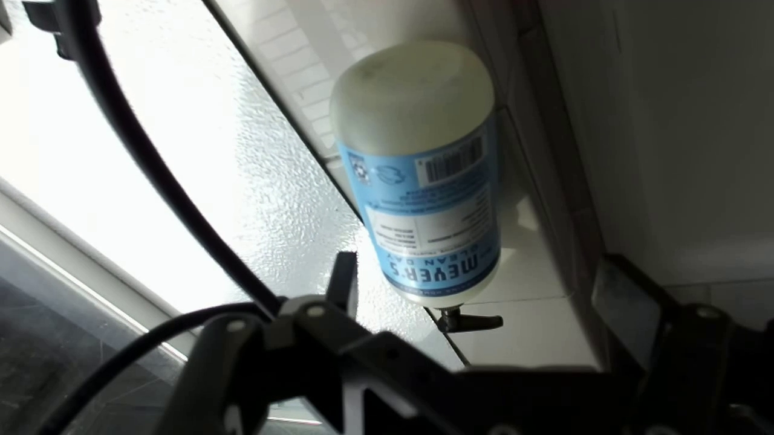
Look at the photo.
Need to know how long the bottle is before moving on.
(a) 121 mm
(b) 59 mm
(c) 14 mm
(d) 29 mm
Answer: (a) 121 mm
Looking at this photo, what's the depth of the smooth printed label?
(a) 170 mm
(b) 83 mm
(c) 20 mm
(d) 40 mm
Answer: (a) 170 mm
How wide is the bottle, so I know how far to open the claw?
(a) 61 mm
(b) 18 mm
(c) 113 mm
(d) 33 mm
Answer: (a) 61 mm
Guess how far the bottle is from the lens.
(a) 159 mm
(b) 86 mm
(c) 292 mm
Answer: (a) 159 mm
